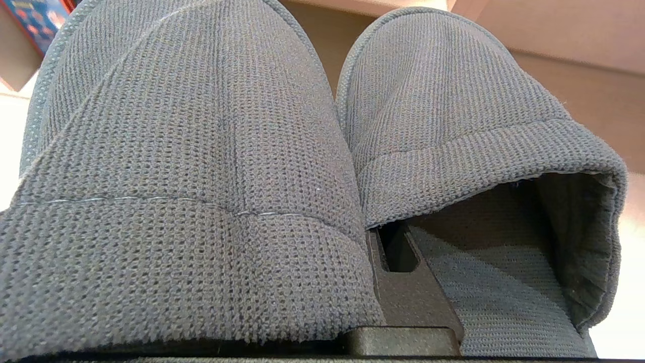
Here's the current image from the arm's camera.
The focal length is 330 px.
Is pixel (53, 24) less than 100 cm from the camera? Yes
